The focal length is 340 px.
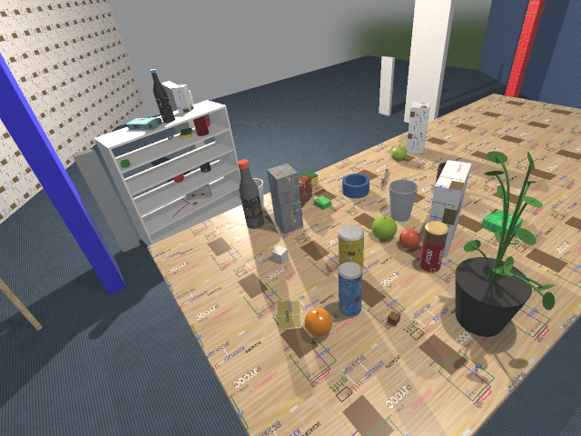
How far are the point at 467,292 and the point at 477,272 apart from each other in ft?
0.210

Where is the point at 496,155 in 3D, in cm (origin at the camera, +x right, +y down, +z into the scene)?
(37.2, -11.2, 61.0)

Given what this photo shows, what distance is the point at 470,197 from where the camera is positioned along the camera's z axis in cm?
113.2

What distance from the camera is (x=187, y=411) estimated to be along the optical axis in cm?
141.6

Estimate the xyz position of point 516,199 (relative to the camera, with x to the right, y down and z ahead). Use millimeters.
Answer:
(735, -61, 1098)

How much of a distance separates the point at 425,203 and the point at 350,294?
0.548 m

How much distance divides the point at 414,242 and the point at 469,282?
249mm

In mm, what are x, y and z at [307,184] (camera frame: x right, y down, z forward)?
(59, -116, 1181)

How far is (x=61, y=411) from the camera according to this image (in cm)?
147.3

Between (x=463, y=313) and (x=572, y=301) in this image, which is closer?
(x=463, y=313)

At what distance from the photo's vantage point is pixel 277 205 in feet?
3.419

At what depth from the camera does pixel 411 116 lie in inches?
52.92

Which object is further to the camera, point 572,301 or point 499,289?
point 572,301

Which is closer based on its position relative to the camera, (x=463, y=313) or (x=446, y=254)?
(x=463, y=313)

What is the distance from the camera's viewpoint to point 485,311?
0.659 meters

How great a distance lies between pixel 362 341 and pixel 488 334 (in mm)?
263

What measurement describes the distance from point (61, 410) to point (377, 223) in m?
1.585

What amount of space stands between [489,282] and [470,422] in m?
0.262

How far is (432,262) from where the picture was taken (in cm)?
85.9

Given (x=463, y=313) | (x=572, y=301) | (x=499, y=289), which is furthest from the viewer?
(x=572, y=301)

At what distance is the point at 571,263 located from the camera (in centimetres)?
85.7

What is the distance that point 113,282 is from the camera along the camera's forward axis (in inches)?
78.33

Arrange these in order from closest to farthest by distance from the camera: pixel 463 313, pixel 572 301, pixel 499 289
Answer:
pixel 499 289
pixel 463 313
pixel 572 301
